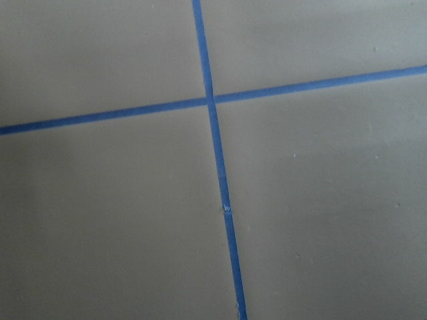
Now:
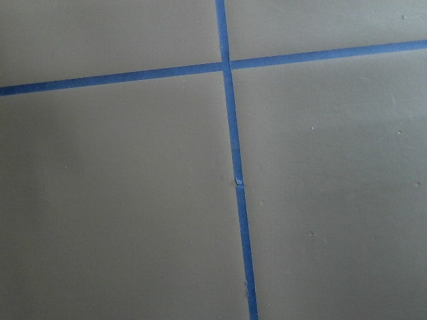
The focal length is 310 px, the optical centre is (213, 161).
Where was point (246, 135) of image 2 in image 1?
[232, 164]
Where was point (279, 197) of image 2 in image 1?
[266, 221]
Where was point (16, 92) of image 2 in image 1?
[14, 131]
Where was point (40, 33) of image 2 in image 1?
[36, 76]
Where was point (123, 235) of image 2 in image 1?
[118, 263]
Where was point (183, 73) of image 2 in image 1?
[171, 109]
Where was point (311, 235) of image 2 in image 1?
[298, 257]
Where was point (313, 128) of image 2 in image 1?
[295, 155]
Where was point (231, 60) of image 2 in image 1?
[215, 95]
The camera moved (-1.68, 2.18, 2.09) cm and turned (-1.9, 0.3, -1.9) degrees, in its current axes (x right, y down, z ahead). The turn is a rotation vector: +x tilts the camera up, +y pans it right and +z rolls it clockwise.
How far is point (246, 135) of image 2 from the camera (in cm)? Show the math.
Same point in image 1: (232, 164)
Lens distortion: small
With the camera's turn undone = (232, 164) rotated by (1.9, -0.3, 1.9) degrees = (230, 154)
Shift in y = 154 - 135 = 19 px
Pixels from centre = 154 - 161 = -7 px
Depth = (focal length · move down - pixels from centre · move ahead) / shift = (310 · 2.18 - (-7) · 2.09) / 19 = (675.8 - (-14.63)) / 19 = 690.43 / 19 = 36.3 cm
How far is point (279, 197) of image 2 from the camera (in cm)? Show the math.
Same point in image 1: (266, 221)
Lens distortion: small
With the camera's turn undone = (266, 221) rotated by (1.9, -0.3, 1.9) degrees = (262, 212)
Shift in x = 262 - 279 = -17 px
Pixels from centre = 262 - 213 = 49 px
Depth = (focal length · move right - pixels from centre · move ahead) / shift = (310 · (-1.68) - 49 · 2.09) / (-17) = (-520.8 - 102.41) / (-17) = -623.21 / (-17) = 36.7 cm
